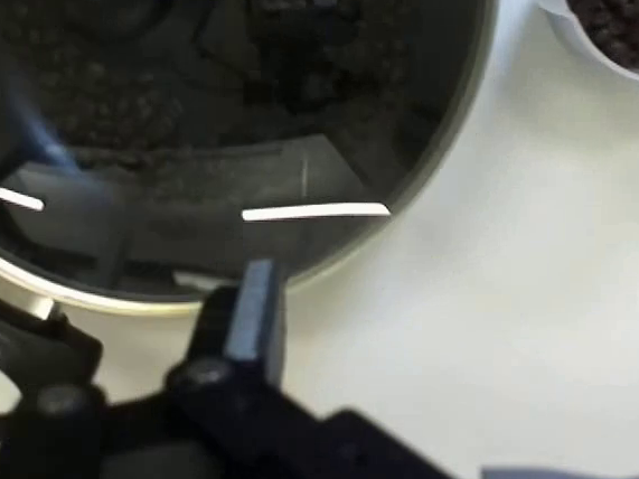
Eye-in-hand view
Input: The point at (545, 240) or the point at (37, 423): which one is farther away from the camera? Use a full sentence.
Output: Comparing the point at (545, 240) with the point at (37, 423), the object at greater depth is the point at (545, 240).
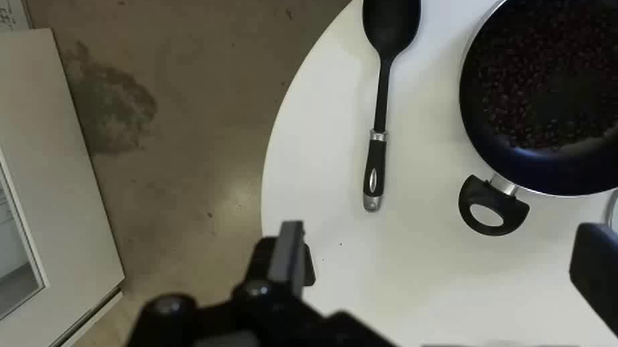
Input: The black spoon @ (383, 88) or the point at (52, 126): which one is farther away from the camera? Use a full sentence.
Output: Comparing the black spoon @ (383, 88) with the point at (52, 126), the object at greater depth is the point at (52, 126).
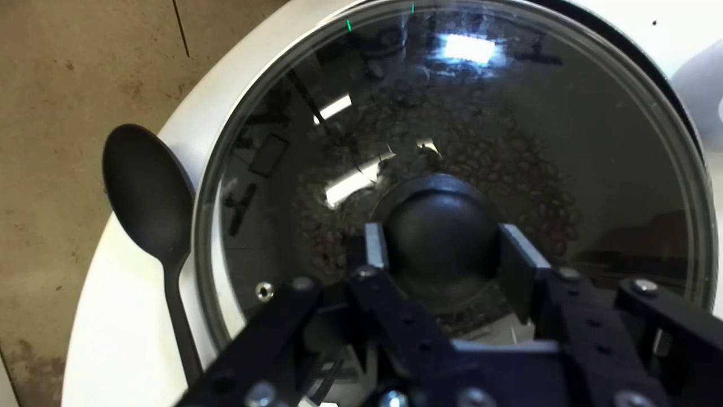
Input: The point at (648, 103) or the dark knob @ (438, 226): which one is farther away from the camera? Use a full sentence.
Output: Comparing the point at (648, 103) with the dark knob @ (438, 226), the object at greater depth is the point at (648, 103).
